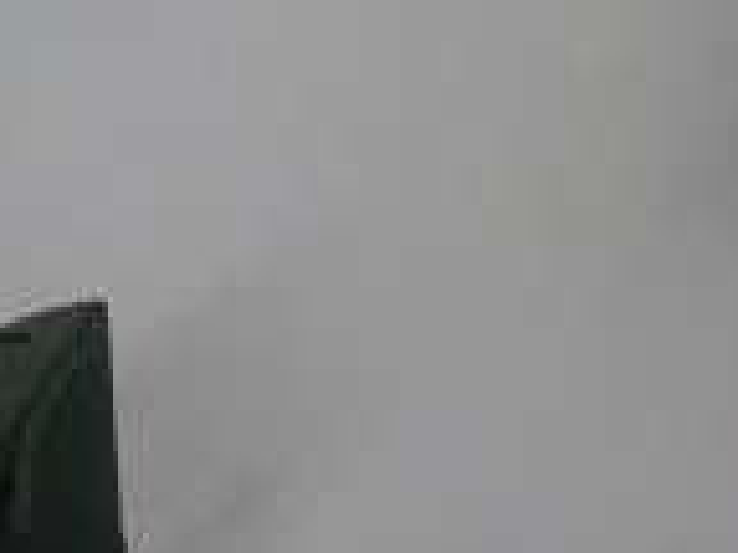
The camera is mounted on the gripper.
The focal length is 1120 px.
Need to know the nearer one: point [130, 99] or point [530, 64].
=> point [130, 99]
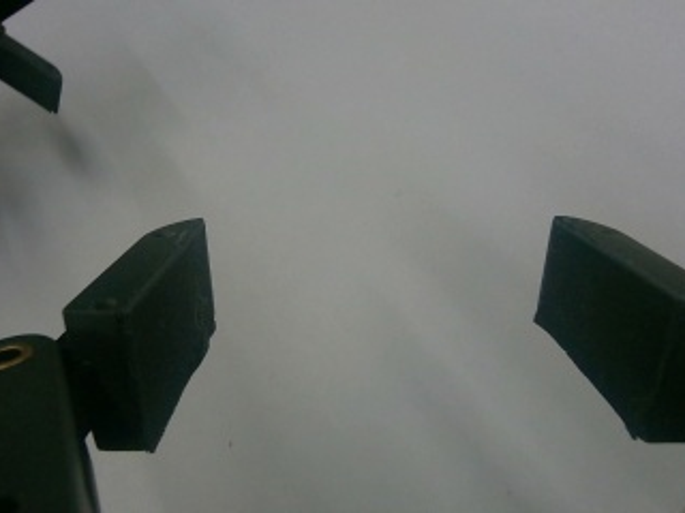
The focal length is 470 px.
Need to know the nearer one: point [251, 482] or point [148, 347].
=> point [148, 347]
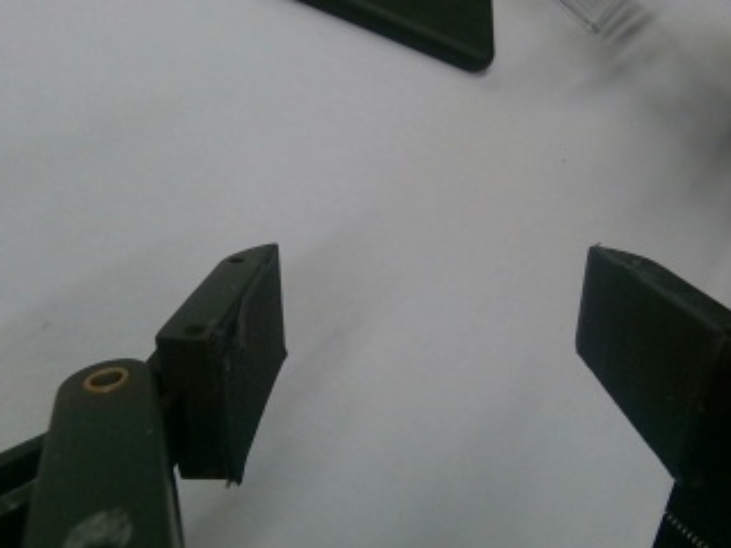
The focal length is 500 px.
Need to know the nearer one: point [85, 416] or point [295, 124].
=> point [85, 416]
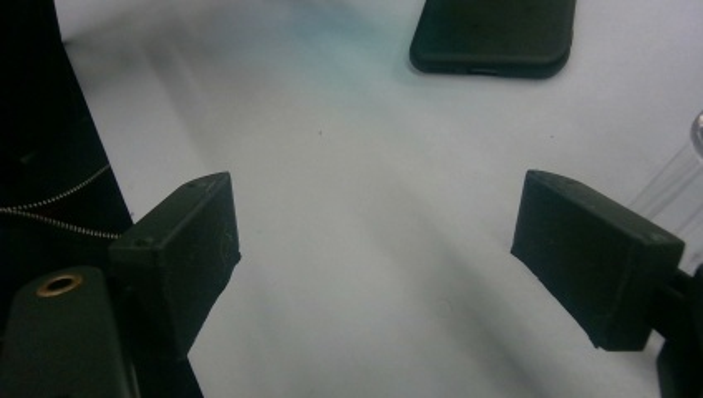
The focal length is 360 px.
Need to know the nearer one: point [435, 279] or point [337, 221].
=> point [435, 279]
